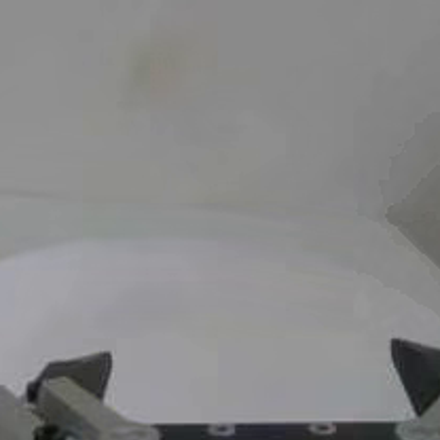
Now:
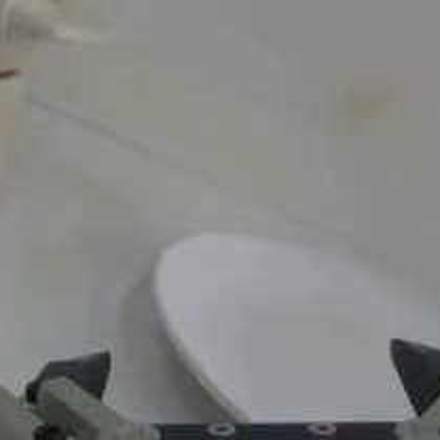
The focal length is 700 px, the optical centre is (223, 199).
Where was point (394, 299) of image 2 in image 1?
[214, 253]
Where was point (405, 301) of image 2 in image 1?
[226, 251]
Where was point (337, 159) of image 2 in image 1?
[149, 131]
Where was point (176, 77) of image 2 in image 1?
out of view
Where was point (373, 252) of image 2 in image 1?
[218, 206]
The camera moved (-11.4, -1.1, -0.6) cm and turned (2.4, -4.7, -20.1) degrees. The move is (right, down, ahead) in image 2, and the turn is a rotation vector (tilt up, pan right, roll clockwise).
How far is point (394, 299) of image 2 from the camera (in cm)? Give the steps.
Match in image 1: (214, 253)
Lens distortion: small
Corrected for the turn = (214, 253) rotated by (-2.4, 4.7, 20.1) degrees = (247, 286)
Disparity in x = 247 - 394 = -147 px
Pixels from centre = 247 - 223 = 24 px
Depth = (focal length × move right - pixels from centre × move ahead) / disparity = (700 × (-11.4) - 24 × (-0.6)) / (-147) = (-7980 - (-14.4)) / (-147) = -7965.6 / (-147) = 54.2 cm
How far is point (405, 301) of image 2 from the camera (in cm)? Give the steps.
Match in image 1: (226, 251)
Lens distortion: small
Corrected for the turn = (226, 251) rotated by (-2.4, 4.7, 20.1) degrees = (259, 288)
Disparity in x = 259 - 405 = -146 px
Pixels from centre = 259 - 223 = 36 px
Depth = (focal length × move right - pixels from centre × move ahead) / disparity = (700 × (-11.4) - 36 × (-0.6)) / (-146) = (-7980 - (-21.6)) / (-146) = -7958.4 / (-146) = 54.5 cm
